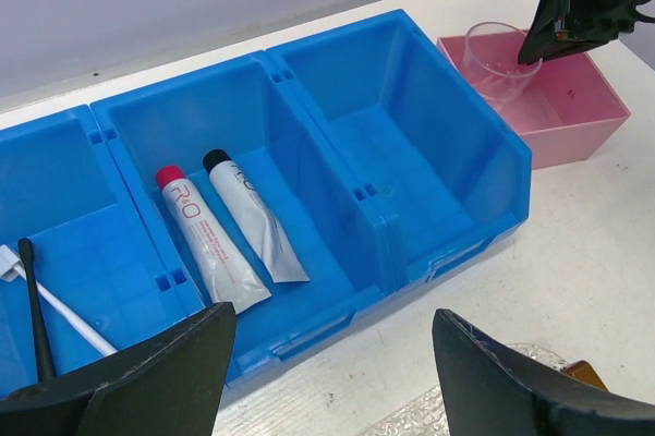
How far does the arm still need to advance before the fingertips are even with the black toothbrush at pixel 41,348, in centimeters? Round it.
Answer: 8 cm.
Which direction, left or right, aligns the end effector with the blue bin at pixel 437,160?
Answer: Right.
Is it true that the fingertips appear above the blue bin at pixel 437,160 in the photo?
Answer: No.
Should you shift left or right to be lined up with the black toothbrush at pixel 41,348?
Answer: Left.
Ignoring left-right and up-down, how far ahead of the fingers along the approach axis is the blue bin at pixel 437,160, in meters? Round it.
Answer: 0.30 m.
